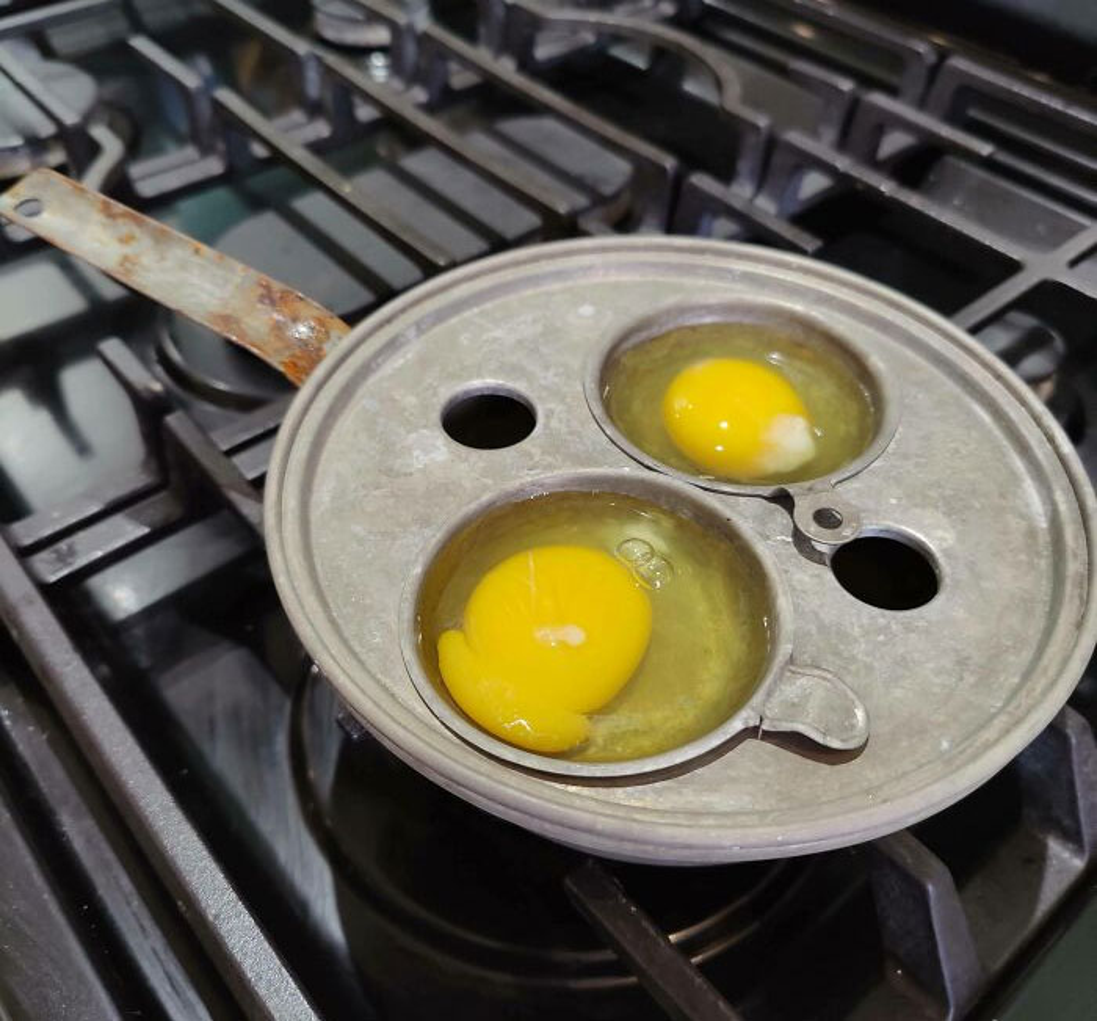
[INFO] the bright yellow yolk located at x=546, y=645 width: 44mm
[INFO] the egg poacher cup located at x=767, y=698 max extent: 91mm
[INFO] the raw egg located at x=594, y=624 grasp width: 73mm
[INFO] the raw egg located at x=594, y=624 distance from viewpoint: 318mm
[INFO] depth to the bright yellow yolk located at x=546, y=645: 314mm
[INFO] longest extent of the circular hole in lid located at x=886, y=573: 24mm
